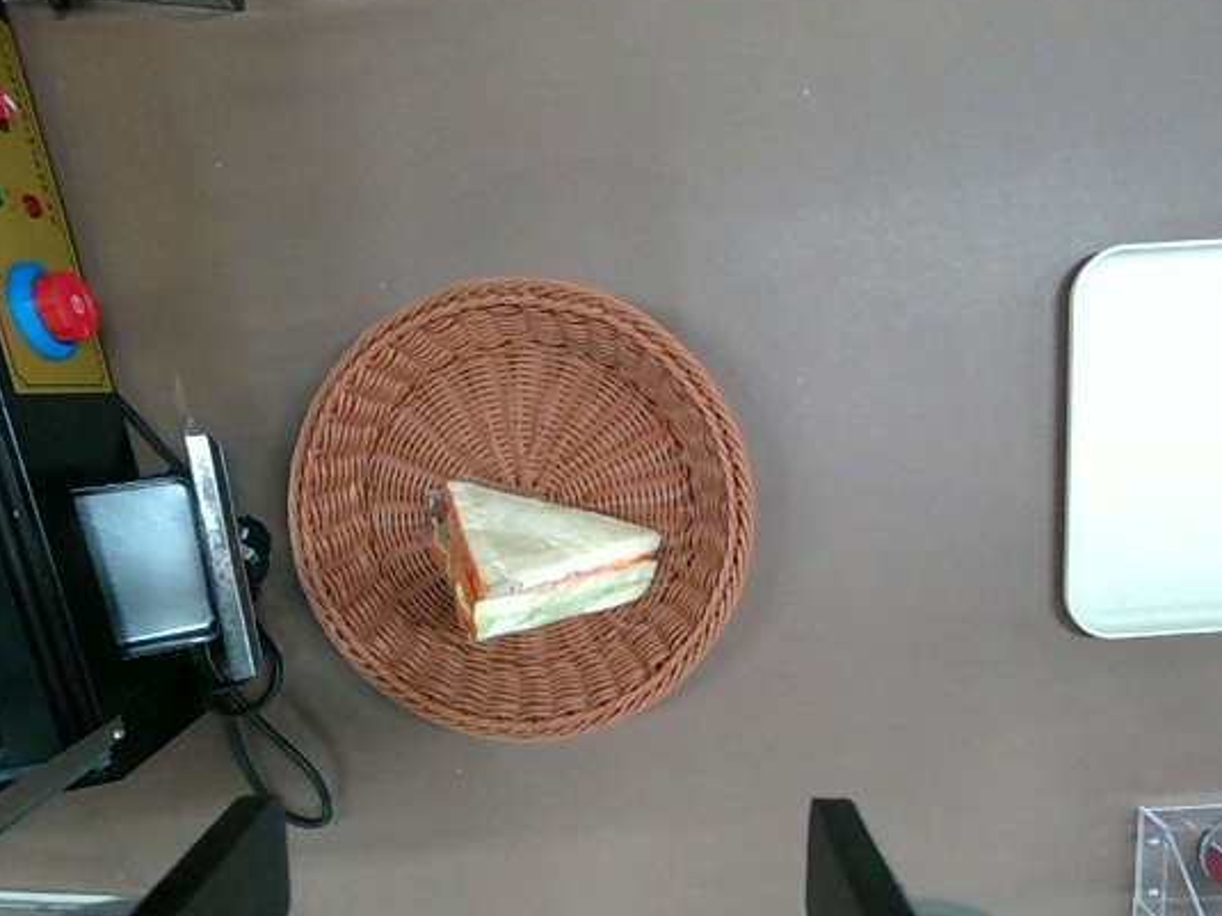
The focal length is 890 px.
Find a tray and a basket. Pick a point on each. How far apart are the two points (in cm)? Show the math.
Tray: pixel (1209, 437), depth ≈ 59.6 cm
Basket: pixel (375, 403), depth ≈ 57.1 cm
Gap across the image ≈ 55.7 cm
Depth gap = 59.6 - 57.1 = 2.5 cm
Straight-line distance = √(gap across the image² + depth gap²) = √(55.7² + 2.5²) = 55.8 cm
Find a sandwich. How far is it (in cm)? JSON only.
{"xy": [547, 560], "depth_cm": 51.3}
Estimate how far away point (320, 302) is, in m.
0.587
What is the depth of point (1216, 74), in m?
0.561
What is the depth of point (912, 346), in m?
0.590
